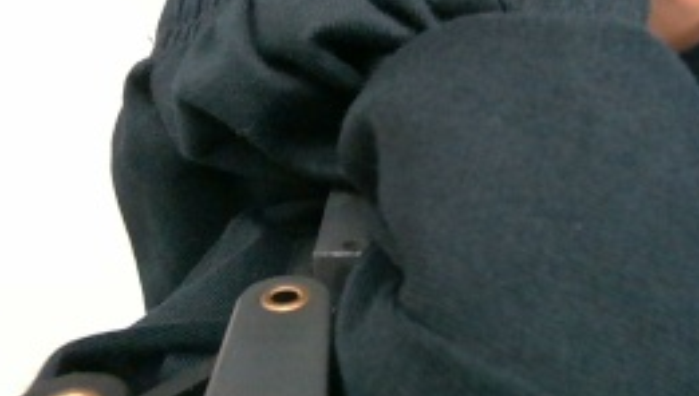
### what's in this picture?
it's a close-up of bunched-up dark fabric with a gripper reaching into it from the bottom of the frame.

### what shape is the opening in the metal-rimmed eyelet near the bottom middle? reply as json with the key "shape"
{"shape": "round"}

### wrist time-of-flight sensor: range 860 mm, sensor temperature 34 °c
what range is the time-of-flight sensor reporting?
it's reporting a range of 860 mm.

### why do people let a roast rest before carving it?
resting lets the juices settle so less of them run out when you cut it.

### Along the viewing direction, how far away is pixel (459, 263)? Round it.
about 6 centimetres

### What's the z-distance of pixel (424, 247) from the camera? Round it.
about 7 centimetres

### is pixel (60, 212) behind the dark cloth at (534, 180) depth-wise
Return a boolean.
true

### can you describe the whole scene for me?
dark, bluish-black fabric fills most of the view, with folds and a gathered section near the top left. dark gripper parts poke in from the bottom, one with a coppery ring around a hole. the background on the left is plain and very bright, and there's a bit of something skin-toned in the top right corner.

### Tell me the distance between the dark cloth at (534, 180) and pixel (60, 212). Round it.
about 24 centimetres

